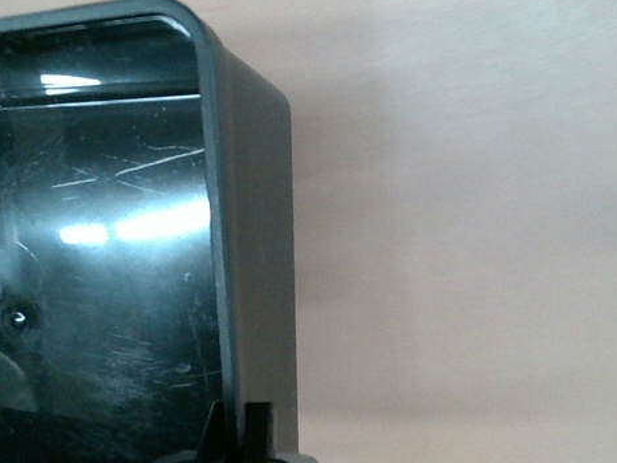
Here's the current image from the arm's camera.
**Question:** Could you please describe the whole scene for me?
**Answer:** A dark, box-like container with rounded corners fills the left side of the view, and its shiny, scratched interior shows bright glare. It is on a plain, pale pinkish-beige surface, and dark parts that look like gripper fingertips appear at the bottom edge.

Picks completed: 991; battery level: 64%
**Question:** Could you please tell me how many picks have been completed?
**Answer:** 991 picks have been completed.

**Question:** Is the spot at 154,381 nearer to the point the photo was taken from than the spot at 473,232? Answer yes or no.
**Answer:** yes

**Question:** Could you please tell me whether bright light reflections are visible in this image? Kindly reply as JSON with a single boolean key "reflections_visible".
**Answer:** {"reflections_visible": true}

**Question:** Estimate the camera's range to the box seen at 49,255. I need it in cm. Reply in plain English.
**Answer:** Along the camera's viewing axis, the box seen at 49,255 is 22.0 centimeters out.

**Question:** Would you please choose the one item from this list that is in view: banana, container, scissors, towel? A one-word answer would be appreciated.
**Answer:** Container

